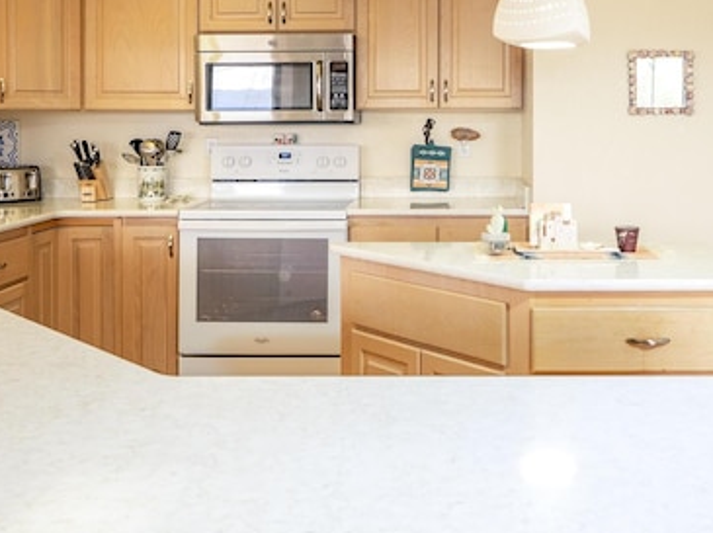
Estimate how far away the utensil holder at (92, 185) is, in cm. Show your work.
Endpoints: (94, 166), (94, 203)
Physical span ≈ 19.4 cm
Apparent span = 203 − 166 = 37 px
Focal length ≈ 880 px
Depth = focal length × physical span / apparent span = 880 × 19.4 / 37 = 461.4 cm
